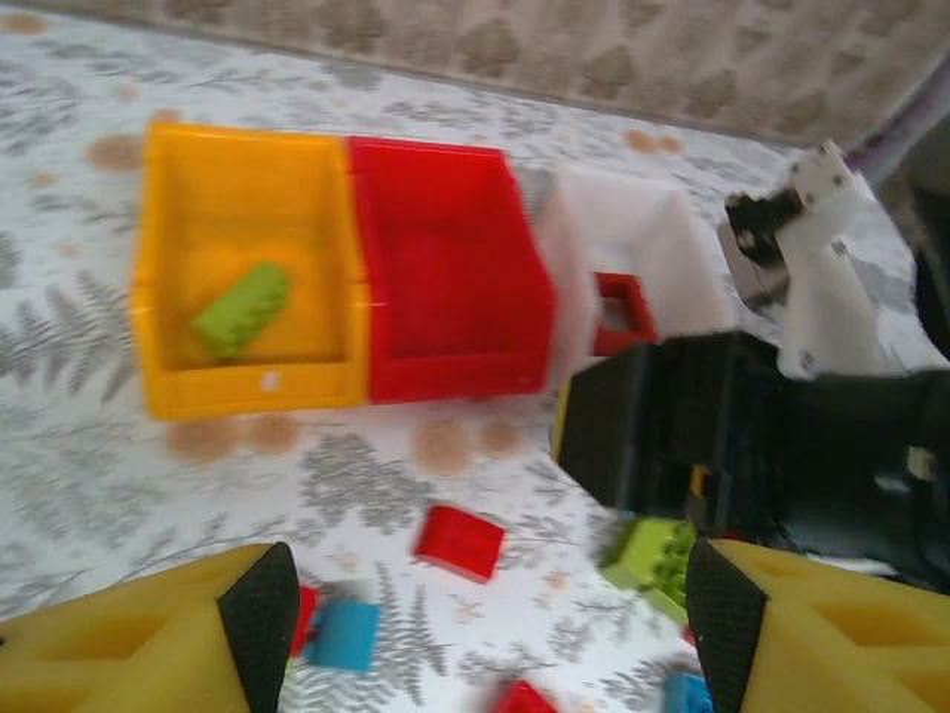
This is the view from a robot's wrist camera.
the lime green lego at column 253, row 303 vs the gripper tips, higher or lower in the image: higher
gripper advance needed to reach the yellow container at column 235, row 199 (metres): 0.347
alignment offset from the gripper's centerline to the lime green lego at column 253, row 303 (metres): left 0.144 and down 0.055
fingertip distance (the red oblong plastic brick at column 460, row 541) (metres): 0.256
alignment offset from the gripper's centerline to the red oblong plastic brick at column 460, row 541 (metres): left 0.014 and down 0.173
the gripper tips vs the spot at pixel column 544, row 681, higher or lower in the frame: higher
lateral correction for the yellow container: left
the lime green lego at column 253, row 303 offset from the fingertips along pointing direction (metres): 0.268
